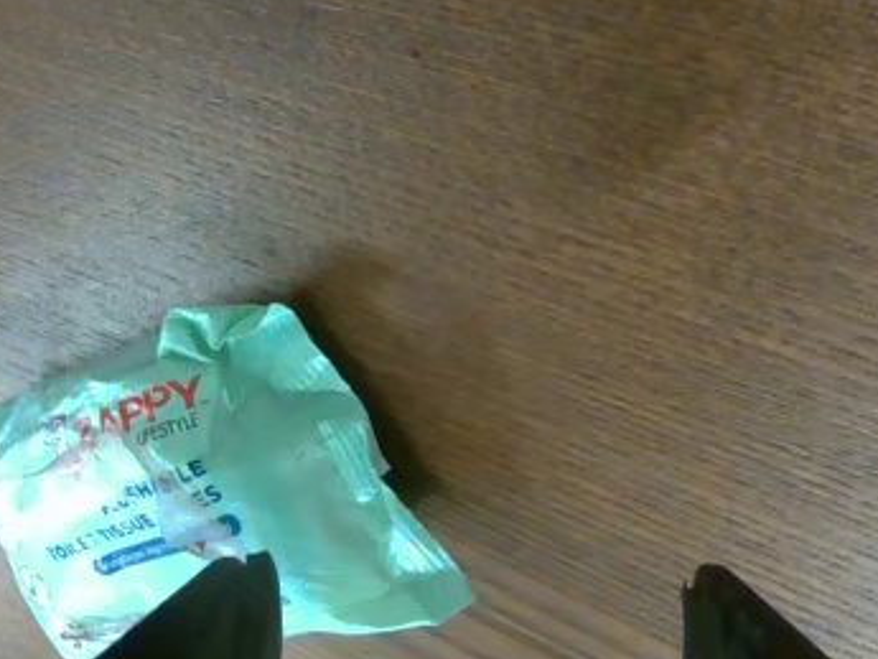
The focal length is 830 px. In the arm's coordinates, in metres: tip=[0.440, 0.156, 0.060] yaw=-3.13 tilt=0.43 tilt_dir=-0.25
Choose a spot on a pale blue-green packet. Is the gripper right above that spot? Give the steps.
Pale blue-green packet: pixel (184, 456)
Spot straight below the gripper: (610, 391)
Gap right in the image ≈ -0.075 m
Gap up in the image ≈ -0.015 m
Image right, in the arm's axes = (cos(yaw), sin(yaw)) = (cos(-3.13), sin(-3.13)) = (-1.000, -0.012)
Image up, in the arm's axes = (-sin(yaw), cos(yaw)) = (0.012, -1.000)
Move = gap right · image right + gap up · image up = -0.075 · (-1.000, -0.012) + (-0.015) · (0.012, -1.000) = (0.075, 0.016) m
New position = tip + move = (0.440, 0.156) + (0.075, 0.016) = (0.515, 0.172) m
Distance to move = √(0.075² + 0.016²) = 0.077 m
Lined up (within 0.02 m)? 0.077 ≥ 0.02, so no
